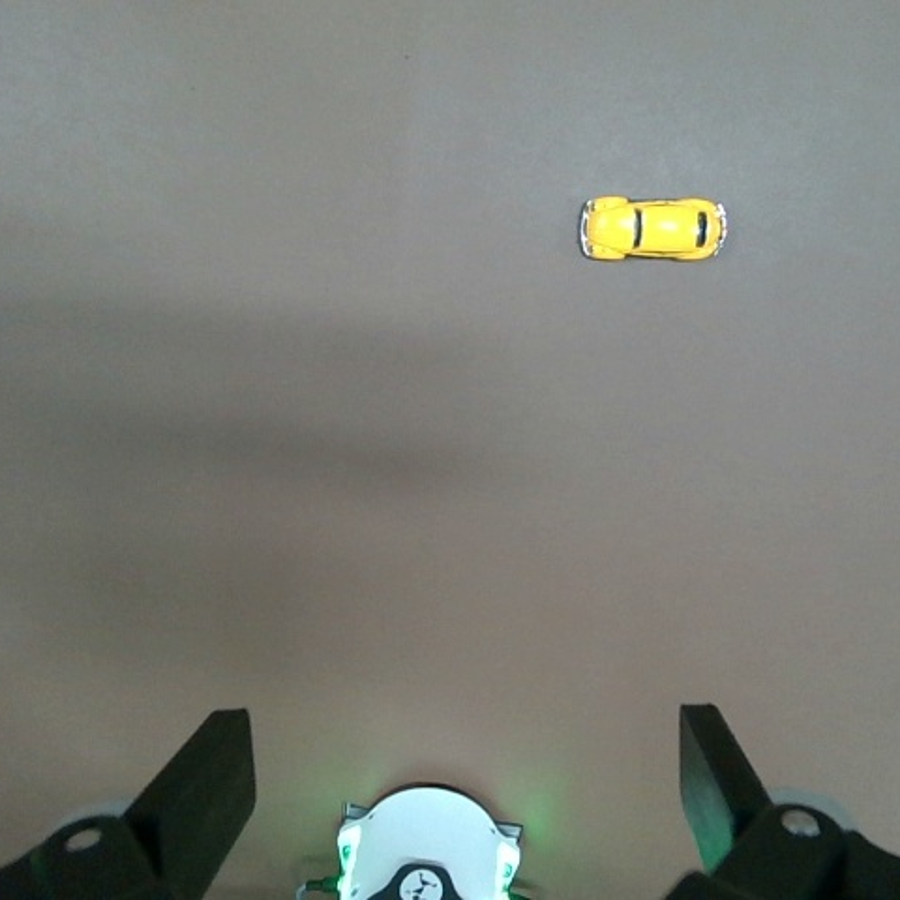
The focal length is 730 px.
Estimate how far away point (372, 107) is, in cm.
55.6
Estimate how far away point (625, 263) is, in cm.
58.7
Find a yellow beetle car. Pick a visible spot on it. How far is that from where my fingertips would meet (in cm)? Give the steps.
Where the fingertips would meet: pixel (468, 717), depth ≈ 16.4 cm
Yellow beetle car: pixel (617, 225), depth ≈ 54.8 cm
Ahead = object depth - fingertip depth = 54.8 - 16.4 = 38.4 cm
Right of the fingertips ≈ 8.7 cm
Down from the fingertips ≈ -23.2 cm
Distance = √(ahead² + right² + down²) = √(38.4² + 8.7² + (-23.2)²) = 45.7 cm
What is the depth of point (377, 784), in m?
0.730
